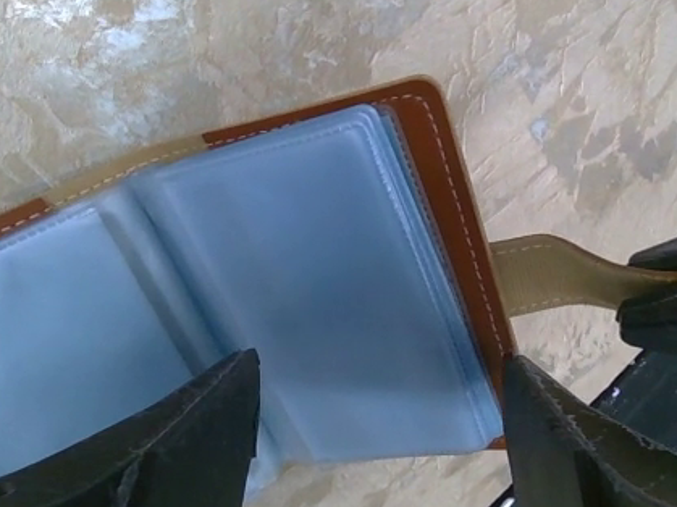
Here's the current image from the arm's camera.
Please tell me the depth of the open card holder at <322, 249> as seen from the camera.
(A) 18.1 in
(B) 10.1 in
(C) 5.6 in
(C)
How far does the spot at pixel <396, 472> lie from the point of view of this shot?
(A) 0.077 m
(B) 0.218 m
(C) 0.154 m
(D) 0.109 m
(B)
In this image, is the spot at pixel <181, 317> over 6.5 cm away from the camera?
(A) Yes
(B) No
(A)
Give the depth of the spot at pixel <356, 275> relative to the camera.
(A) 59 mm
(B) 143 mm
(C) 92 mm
(B)
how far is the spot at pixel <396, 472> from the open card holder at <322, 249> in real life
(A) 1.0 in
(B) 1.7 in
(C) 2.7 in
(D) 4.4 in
(D)
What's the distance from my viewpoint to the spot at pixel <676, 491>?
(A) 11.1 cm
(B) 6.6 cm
(B)
